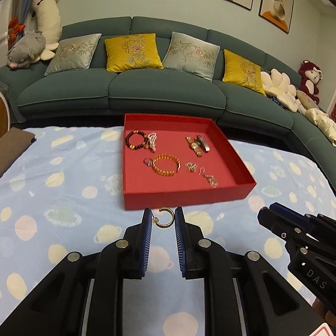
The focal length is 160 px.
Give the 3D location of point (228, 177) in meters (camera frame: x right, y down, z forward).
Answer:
(0.136, 0.021, 0.343)

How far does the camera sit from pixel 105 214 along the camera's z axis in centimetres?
23.6

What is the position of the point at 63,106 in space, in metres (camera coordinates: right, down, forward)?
(-0.623, -0.373, 0.763)

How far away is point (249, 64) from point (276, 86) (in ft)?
1.234

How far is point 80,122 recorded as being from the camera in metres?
1.069

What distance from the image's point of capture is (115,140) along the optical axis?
36.8cm

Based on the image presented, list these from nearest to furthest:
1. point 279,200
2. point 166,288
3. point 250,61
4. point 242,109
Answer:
point 166,288
point 279,200
point 242,109
point 250,61

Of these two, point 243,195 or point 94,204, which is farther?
point 243,195

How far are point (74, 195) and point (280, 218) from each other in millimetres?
301

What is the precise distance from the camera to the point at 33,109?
71.9 cm

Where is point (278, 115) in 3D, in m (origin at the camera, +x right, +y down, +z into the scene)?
(0.848, -0.413, 0.972)

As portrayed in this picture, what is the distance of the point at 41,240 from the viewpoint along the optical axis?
17.2cm

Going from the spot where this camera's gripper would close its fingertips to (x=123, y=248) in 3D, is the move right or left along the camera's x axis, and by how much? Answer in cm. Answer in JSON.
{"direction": "left", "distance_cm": 1.9}

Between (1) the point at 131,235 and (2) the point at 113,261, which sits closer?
(2) the point at 113,261

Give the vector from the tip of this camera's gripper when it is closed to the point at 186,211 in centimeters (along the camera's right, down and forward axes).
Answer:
(3.5, 3.4, 13.6)

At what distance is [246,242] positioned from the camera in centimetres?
23.6

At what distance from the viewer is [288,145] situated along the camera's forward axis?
1.081m

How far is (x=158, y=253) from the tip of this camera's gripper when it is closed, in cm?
11.4

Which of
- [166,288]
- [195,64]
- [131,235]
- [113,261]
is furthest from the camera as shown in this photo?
[195,64]

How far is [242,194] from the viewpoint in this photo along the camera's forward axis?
287 mm

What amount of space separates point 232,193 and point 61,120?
1.262 metres

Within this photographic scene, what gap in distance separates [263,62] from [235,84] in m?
0.672

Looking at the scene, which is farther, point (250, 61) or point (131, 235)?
point (250, 61)

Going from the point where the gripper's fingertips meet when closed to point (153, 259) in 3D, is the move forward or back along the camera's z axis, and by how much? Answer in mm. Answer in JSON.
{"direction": "forward", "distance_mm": 70}

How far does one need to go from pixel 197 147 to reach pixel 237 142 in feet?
0.522

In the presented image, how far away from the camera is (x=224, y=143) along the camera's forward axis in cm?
37.5

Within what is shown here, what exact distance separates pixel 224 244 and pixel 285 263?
0.146 metres
